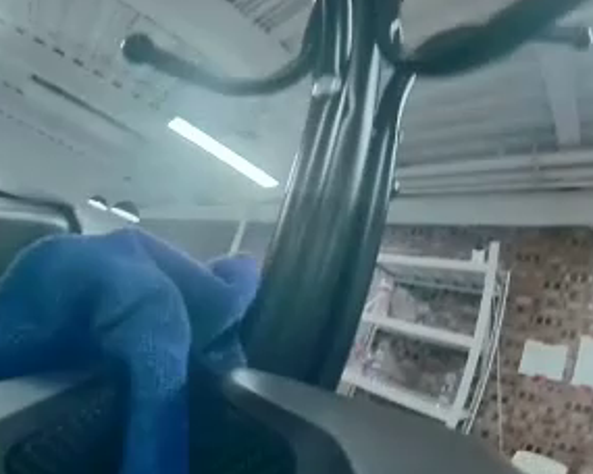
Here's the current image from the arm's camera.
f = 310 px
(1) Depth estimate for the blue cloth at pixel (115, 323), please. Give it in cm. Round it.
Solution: Somewhere near 9 cm.
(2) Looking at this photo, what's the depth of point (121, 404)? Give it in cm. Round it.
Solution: Approximately 9 cm.
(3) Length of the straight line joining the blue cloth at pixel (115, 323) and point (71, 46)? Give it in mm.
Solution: Around 3558 mm.
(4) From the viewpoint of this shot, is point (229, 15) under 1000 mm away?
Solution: No
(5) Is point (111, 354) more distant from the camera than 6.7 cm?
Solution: Yes
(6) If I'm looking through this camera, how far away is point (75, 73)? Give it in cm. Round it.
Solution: About 262 cm.
